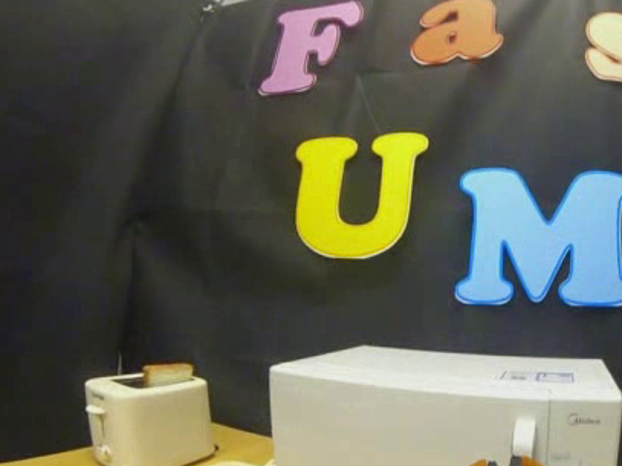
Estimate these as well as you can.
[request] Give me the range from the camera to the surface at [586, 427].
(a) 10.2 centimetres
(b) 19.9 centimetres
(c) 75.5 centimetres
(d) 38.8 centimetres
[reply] (d) 38.8 centimetres
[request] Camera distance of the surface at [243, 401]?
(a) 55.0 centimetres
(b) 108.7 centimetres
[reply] (b) 108.7 centimetres
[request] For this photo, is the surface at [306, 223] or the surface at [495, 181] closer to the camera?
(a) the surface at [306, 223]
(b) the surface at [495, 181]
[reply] (b) the surface at [495, 181]
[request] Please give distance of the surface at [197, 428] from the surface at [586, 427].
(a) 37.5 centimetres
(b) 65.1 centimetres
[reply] (b) 65.1 centimetres
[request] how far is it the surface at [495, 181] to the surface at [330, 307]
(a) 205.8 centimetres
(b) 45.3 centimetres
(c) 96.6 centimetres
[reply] (b) 45.3 centimetres
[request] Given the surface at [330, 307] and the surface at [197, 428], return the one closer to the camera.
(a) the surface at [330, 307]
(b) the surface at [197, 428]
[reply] (b) the surface at [197, 428]
